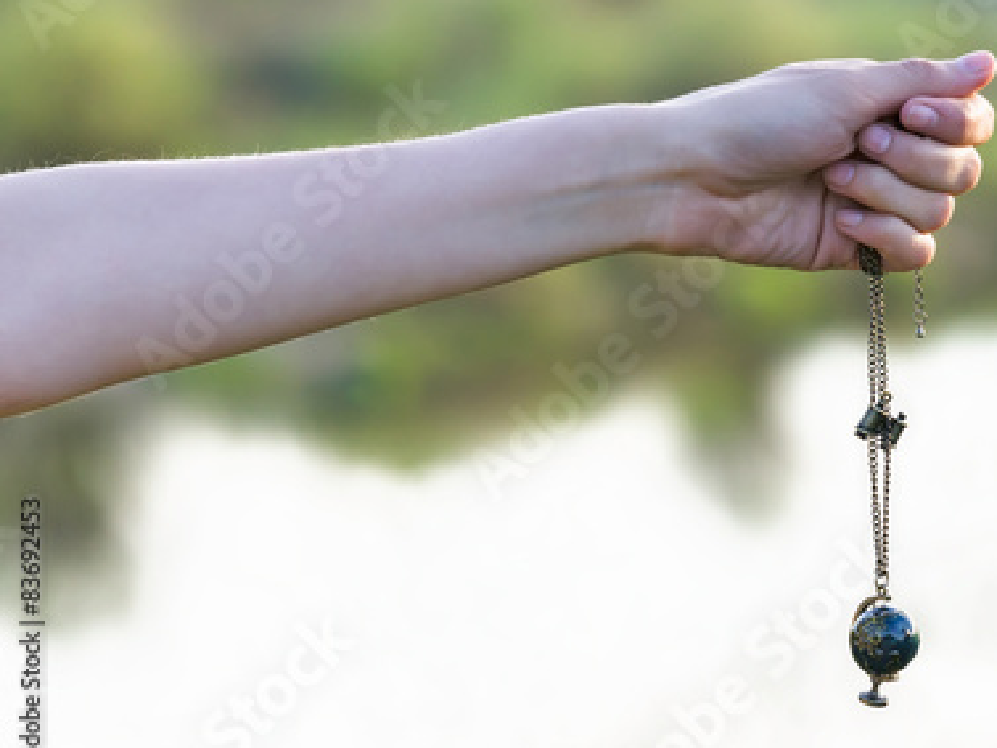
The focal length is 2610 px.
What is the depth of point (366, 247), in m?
0.721
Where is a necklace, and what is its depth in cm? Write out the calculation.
Pixel: (881, 437)
Opposite edges: (876, 252), (876, 707)
Size in pixels = 707 - 252 = 455 px
True size: about 13.4 cm
Distance = focal length * true size / size in pixels = 2610 * 13.4 / 455 = 76.9 cm
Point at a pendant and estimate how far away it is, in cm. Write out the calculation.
Pixel: (881, 643)
Opposite edges: (879, 707), (881, 598)
Size in pixels = sqrt((881 - 879)^2 + (707 - 598)^2) = 109 px
True size: about 3.2 cm
Distance = focal length * true size / size in pixels = 2610 * 3.2 / 109 = 76.6 cm
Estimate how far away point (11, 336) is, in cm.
69.6
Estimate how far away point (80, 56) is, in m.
1.029
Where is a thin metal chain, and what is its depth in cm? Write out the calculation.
Pixel: (884, 405)
Opposite edges: (871, 249), (884, 598)
Size in pixels = sqrt((884 - 871)^2 + (598 - 249)^2) = 349 px
True size: about 10.4 cm
Distance = focal length * true size / size in pixels = 2610 * 10.4 / 349 = 77.8 cm
